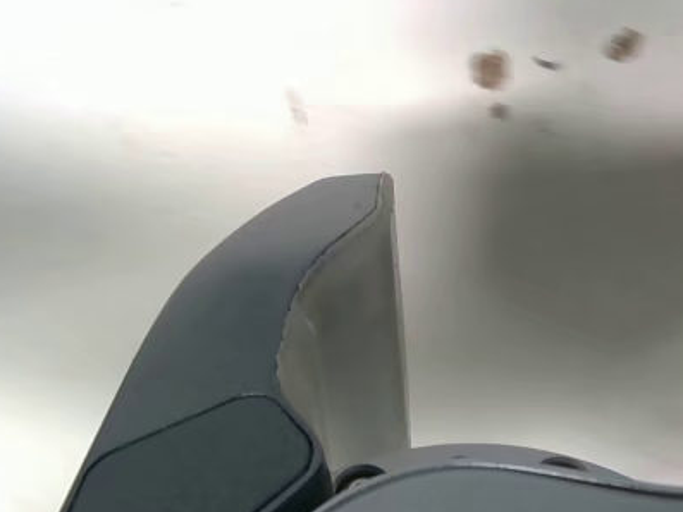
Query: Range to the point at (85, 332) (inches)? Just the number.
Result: 12.0
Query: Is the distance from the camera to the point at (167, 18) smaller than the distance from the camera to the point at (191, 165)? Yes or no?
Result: Yes.
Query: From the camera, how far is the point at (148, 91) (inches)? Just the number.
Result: 9.0
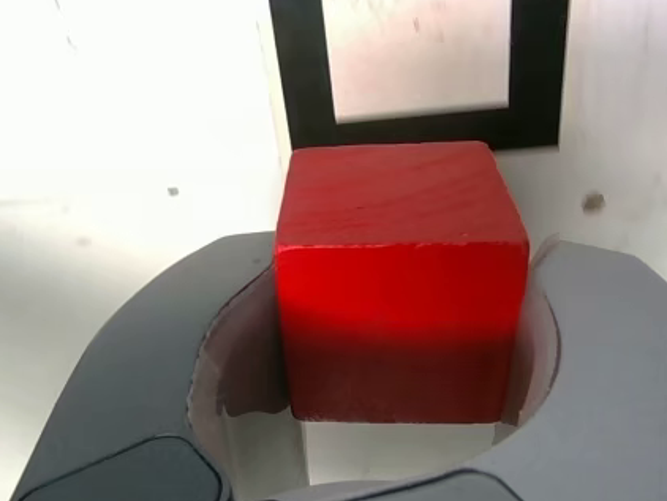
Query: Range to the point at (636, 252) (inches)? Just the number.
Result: 9.8
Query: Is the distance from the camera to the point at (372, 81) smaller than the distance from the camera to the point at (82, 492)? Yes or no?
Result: No.
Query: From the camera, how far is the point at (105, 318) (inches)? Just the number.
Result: 11.5
